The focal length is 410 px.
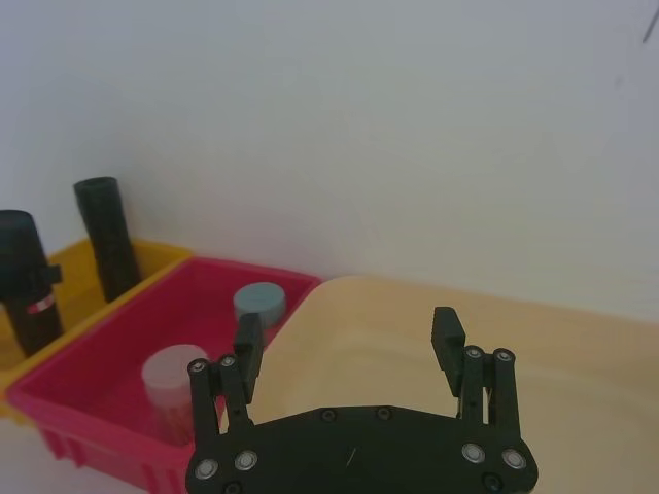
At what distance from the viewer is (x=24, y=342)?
0.403 m

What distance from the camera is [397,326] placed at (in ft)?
1.422

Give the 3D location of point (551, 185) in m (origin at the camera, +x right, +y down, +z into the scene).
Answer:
(0.185, -0.052, 0.339)

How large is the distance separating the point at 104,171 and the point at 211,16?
253 millimetres

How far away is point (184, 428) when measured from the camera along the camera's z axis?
30.2 centimetres

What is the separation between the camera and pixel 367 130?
37.5 cm

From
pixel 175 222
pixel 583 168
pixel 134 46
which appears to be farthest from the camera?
pixel 175 222

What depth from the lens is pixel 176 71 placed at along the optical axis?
0.417 m

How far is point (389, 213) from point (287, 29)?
0.194 m

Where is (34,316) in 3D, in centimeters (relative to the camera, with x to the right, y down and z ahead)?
(-29.1, 6.8, 39.3)

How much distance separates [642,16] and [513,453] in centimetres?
31.3

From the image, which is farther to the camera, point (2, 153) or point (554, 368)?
point (2, 153)

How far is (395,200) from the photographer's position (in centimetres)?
39.6

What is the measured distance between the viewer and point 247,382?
14.5cm

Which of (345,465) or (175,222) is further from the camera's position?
(175,222)

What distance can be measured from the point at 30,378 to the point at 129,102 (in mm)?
301

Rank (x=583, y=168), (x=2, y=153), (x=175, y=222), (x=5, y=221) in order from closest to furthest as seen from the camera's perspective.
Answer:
1. (x=583, y=168)
2. (x=5, y=221)
3. (x=175, y=222)
4. (x=2, y=153)

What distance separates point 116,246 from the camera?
0.487 metres

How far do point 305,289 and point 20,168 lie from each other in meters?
0.460

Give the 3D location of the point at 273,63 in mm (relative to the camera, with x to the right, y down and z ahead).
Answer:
(-55, -172, 378)

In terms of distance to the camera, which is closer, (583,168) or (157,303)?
(583,168)

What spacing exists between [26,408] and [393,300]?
0.322 m

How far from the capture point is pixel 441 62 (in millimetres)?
327
